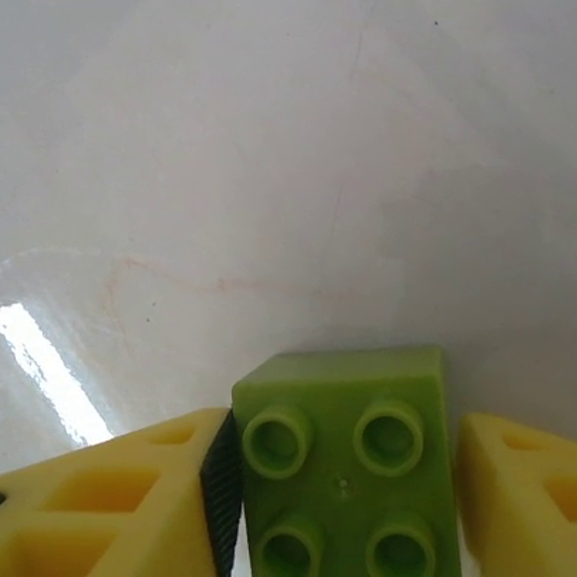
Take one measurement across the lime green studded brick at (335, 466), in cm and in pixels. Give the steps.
True span ≈ 3.1 cm
Endpoints: (243, 473), (450, 459)
Span in the image = √((450 − 243)² + (473 − 459)²) = 207 px
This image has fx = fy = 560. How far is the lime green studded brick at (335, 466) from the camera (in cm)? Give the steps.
Depth = focal length × true span / span in the image = 560 × 3.1 / 207 = 8.4 cm
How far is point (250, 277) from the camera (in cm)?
10.1
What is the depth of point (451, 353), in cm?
9.4
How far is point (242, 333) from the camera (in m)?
0.102
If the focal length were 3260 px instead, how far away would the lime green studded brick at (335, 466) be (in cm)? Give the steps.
Depth = focal length × true span / span in the image = 3260 × 3.1 / 207 = 48.8 cm
